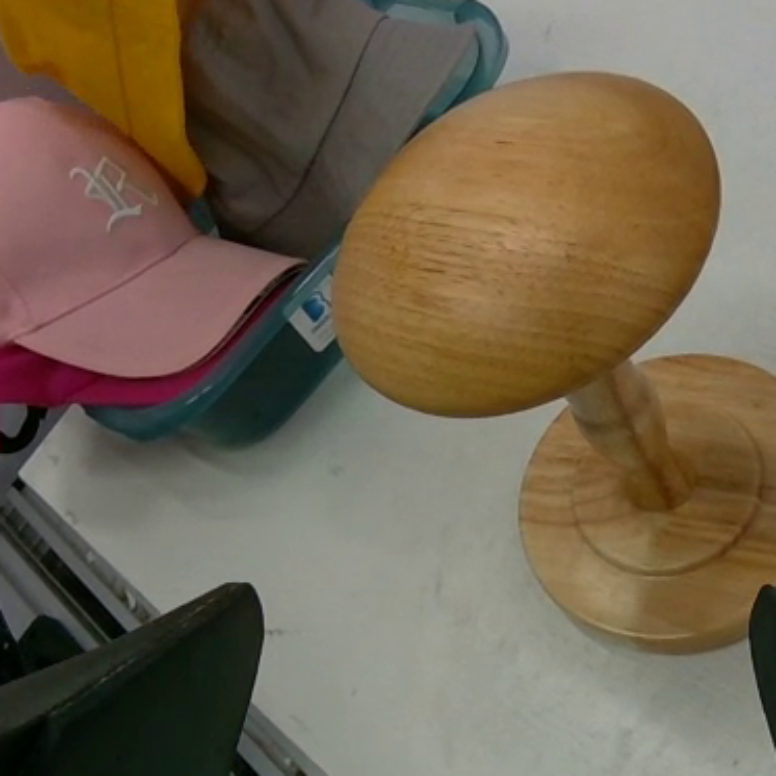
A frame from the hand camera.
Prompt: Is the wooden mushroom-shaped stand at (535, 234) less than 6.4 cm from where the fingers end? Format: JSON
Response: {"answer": false}

